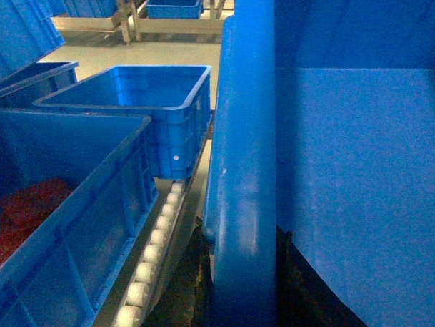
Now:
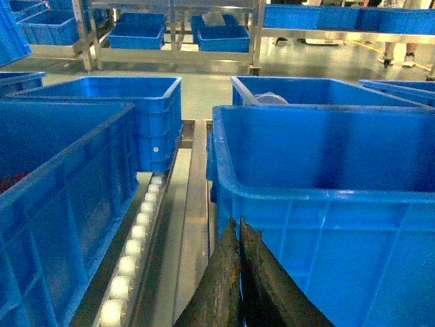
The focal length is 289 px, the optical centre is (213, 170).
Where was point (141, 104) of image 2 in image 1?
[159, 115]
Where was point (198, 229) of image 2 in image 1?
hidden
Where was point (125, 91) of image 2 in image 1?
[154, 82]
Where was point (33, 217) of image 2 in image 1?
[28, 286]
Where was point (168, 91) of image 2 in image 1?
[190, 95]
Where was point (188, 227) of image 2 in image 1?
hidden
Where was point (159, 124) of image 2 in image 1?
[179, 134]
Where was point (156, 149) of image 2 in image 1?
[176, 158]
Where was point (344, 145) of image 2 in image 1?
hidden
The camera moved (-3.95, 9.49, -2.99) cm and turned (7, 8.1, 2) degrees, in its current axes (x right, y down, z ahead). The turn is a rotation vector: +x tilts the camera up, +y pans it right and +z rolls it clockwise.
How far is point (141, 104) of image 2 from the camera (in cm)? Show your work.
In image 1: (159, 115)
Lens distortion: small
Without the rotation = (159, 115) rotated by (-7, -8.1, -2) degrees = (115, 152)
Parallax in y = 152 - 104 = 48 px
Pixels from centre = 152 - 170 = -18 px
Depth = (focal length · move down - pixels from centre · move ahead) / parallax = (289 · 9.49 - (-18) · (-2.99)) / 48 = (2742.61 - 53.82) / 48 = 2688.79 / 48 = 56.0 cm
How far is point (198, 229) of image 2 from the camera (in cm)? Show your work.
In image 1: hidden, so can't triangulate
Depth by eye ≈ 51.1 cm
